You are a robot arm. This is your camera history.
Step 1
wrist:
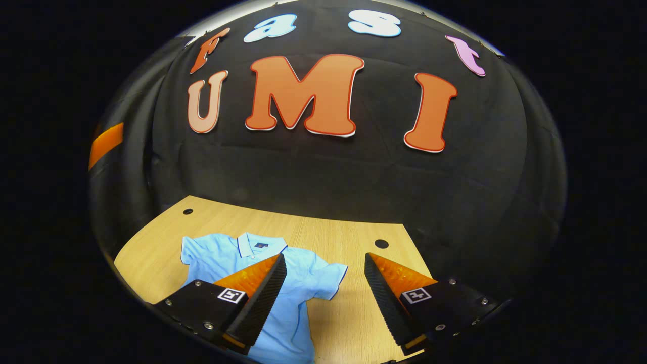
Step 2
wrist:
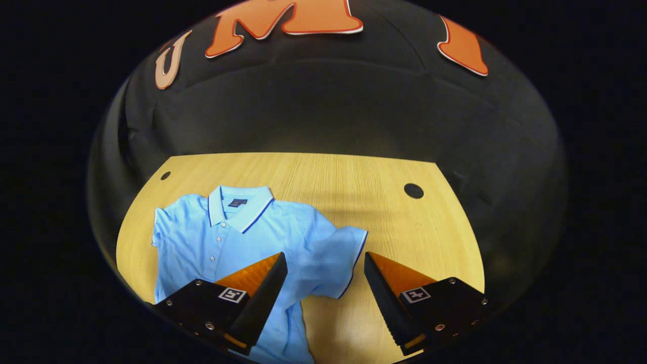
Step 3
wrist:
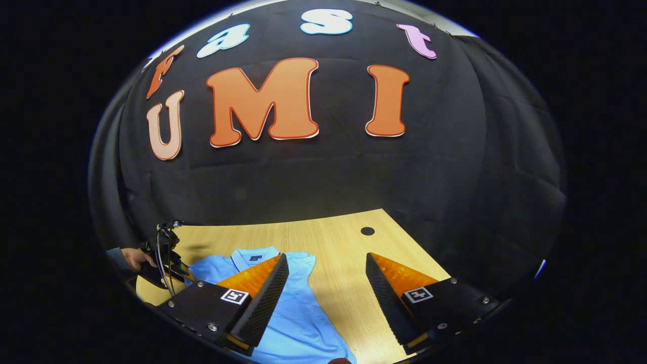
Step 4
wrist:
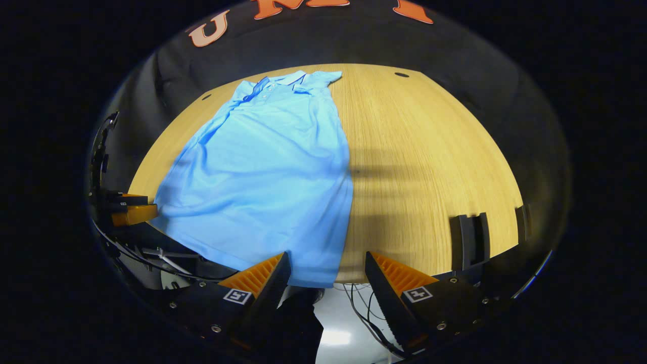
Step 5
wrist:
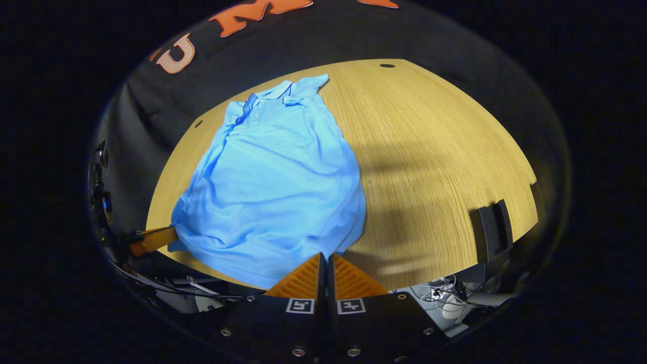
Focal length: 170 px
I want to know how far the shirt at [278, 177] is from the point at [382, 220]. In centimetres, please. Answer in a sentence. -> distance from the shirt at [278, 177] to the point at [382, 220] is roughly 14.7 centimetres
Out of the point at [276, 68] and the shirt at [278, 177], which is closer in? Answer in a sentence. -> In the comparison between the point at [276, 68] and the shirt at [278, 177], the closer to the camera is the shirt at [278, 177].
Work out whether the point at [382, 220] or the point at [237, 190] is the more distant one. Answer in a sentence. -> Seen from the camera, of the point at [382, 220] and the point at [237, 190] the further one is the point at [237, 190].
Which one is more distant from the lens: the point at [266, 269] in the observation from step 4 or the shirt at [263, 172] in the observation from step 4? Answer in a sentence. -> Between the shirt at [263, 172] in the observation from step 4 and the point at [266, 269] in the observation from step 4, the one that lies farther from the camera is the shirt at [263, 172] in the observation from step 4.
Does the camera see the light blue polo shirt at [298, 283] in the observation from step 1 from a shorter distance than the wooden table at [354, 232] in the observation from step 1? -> Yes.
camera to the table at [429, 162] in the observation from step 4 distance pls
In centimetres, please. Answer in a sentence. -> The table at [429, 162] in the observation from step 4 sits 19.5 centimetres from the camera.
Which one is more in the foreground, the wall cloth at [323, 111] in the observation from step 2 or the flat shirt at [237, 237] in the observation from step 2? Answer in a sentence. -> From the camera's viewpoint, the closer of the wall cloth at [323, 111] in the observation from step 2 and the flat shirt at [237, 237] in the observation from step 2 is the flat shirt.
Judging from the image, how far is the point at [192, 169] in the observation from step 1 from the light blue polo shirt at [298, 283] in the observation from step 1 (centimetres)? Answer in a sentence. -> The vector from the point at [192, 169] in the observation from step 1 to the light blue polo shirt at [298, 283] in the observation from step 1 has a length of 70.7 centimetres.
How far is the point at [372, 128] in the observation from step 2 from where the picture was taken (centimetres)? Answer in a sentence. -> From where the picture was taken, the point at [372, 128] in the observation from step 2 is about 35.9 centimetres away.
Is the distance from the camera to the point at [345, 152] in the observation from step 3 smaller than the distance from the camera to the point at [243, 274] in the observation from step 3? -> No.
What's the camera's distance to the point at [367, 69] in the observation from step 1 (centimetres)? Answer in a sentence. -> The distance from the camera to the point at [367, 69] in the observation from step 1 is 34.8 centimetres.
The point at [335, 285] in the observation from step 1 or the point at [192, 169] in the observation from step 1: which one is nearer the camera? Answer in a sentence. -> Of the point at [335, 285] in the observation from step 1 and the point at [192, 169] in the observation from step 1, the lower depth value goes to the point at [335, 285] in the observation from step 1.
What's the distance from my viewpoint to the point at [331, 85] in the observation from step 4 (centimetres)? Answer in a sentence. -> The point at [331, 85] in the observation from step 4 sits 33.7 centimetres from the camera.
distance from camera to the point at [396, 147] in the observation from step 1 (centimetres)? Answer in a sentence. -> The camera is separated from the point at [396, 147] in the observation from step 1 by 46.3 centimetres.
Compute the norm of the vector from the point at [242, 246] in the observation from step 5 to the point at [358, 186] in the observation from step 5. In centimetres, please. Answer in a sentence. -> distance from the point at [242, 246] in the observation from step 5 to the point at [358, 186] in the observation from step 5 is roughly 16.7 centimetres
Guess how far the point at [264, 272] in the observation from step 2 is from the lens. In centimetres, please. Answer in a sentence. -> Judging by eye, the point at [264, 272] in the observation from step 2 is 10.2 centimetres from the camera.
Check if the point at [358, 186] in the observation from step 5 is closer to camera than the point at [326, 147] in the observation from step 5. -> Yes.
